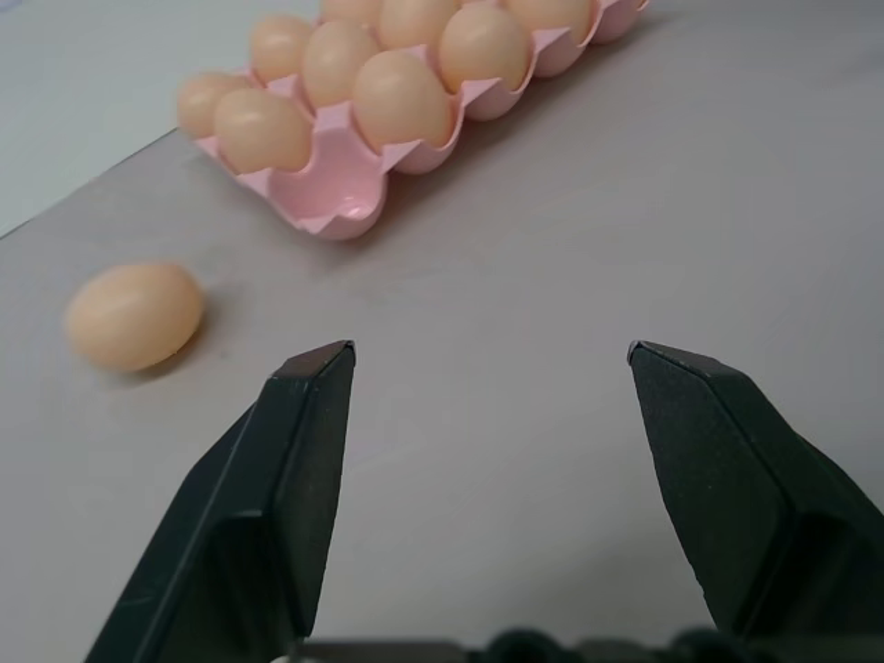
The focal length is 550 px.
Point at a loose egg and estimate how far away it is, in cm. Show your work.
Position in the image: (134, 316)
Edges: (109, 270), (161, 361)
Apparent span = sqrt((161 - 109)**2 + (361 - 270)**2) = 105 px
True span ~ 3.9 cm
Distance from the camera = focal length * true span / apparent span = 550 * 3.9 / 105 = 20.4 cm
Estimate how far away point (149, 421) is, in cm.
19.9
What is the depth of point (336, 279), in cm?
22.3
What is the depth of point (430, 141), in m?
0.224
